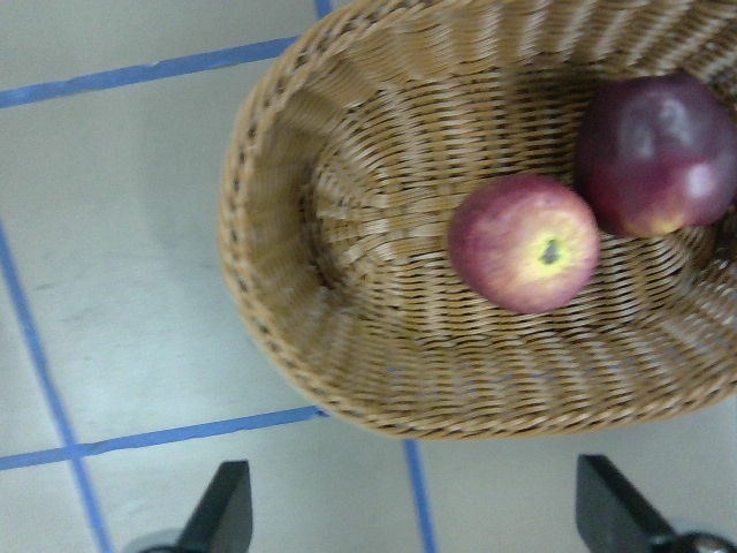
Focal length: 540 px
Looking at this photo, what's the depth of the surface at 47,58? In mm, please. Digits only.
322
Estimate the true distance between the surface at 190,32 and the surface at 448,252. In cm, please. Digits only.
20.2
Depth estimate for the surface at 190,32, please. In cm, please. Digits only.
32.0
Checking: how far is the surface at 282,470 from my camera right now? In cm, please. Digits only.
38.1
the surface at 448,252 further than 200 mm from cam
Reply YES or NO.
YES
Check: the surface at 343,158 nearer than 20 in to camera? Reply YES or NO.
YES
